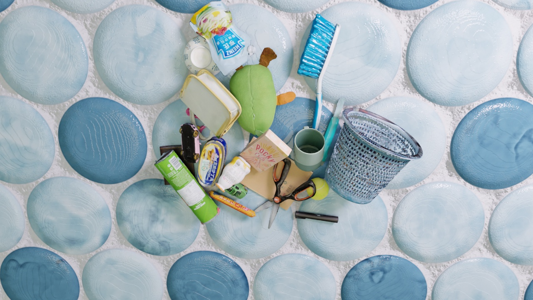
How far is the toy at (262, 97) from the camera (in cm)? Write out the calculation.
Edge pixels: (242, 128), (292, 92)
Physical span ≈ 16.7 cm
Span in pixels = √((292 − 242)² + (128 − 92)²) = 62 px
Focal length ≈ 380 px
Depth = focal length × physical span ÷ span in pixels = 380 × 16.7 ÷ 62 = 102.4 cm
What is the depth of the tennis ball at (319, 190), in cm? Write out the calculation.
Edge pixels: (317, 177), (317, 200)
Physical span ≈ 6.7 cm
Span in pixels = 200 − 177 = 23 px
Depth = focal length × physical span ÷ span in pixels = 380 × 6.7 ÷ 23 = 110.7 cm
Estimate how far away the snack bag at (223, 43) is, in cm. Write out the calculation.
Edge pixels: (201, 8), (242, 64)
Physical span ≈ 18.0 cm
Span in pixels = √((242 − 201)² + (64 − 8)²) = 69 px
Depth = focal length × physical span ÷ span in pixels = 380 × 18.0 ÷ 69 = 99.1 cm
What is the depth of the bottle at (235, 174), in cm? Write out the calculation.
Edge pixels: (245, 160), (219, 188)
Physical span ≈ 11.0 cm
Span in pixels = √((245 − 219)² + (188 − 160)²) = 38 px
Depth = focal length × physical span ÷ span in pixels = 380 × 11.0 ÷ 38 = 110.0 cm
